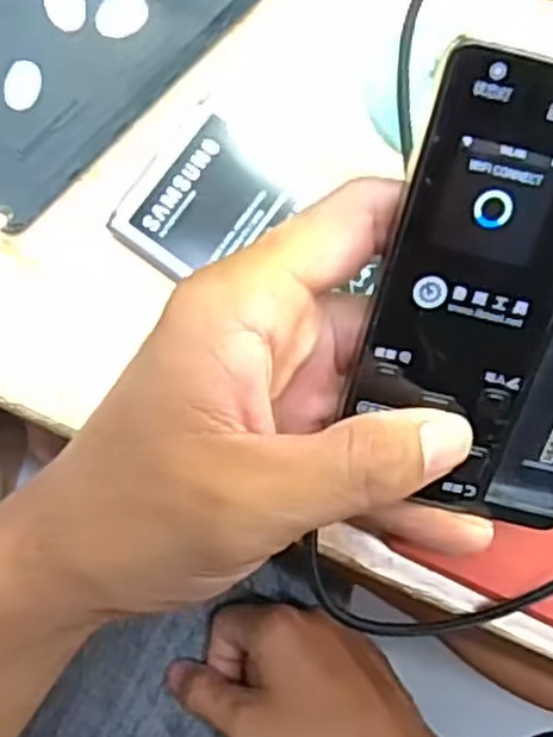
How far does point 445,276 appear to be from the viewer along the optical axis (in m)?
0.191

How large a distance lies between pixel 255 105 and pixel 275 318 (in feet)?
0.332

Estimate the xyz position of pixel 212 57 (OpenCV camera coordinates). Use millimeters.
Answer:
(-20, -95, 270)

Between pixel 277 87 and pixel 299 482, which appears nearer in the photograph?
pixel 299 482

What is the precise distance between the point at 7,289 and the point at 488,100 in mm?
153

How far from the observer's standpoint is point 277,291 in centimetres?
18.9

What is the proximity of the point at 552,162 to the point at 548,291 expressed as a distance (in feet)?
0.091

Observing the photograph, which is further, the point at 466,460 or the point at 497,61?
the point at 466,460

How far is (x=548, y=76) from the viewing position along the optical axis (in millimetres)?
173

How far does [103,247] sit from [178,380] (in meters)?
0.089

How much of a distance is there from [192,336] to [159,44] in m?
0.128

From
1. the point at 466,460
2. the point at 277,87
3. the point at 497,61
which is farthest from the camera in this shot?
the point at 277,87

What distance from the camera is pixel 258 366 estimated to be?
18.8 cm

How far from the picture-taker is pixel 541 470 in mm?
214

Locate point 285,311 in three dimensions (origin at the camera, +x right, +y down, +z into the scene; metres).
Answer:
(0.002, -0.012, 0.190)

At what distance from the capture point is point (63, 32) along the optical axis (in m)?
0.271

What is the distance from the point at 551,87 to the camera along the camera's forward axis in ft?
0.570

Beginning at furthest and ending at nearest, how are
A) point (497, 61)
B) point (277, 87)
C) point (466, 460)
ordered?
point (277, 87) → point (466, 460) → point (497, 61)

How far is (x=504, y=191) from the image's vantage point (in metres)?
0.184

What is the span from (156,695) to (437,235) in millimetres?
307

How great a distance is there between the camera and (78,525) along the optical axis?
192 millimetres

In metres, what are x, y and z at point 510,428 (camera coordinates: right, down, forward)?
(0.058, 0.015, 0.205)

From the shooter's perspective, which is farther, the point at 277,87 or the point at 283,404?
the point at 277,87
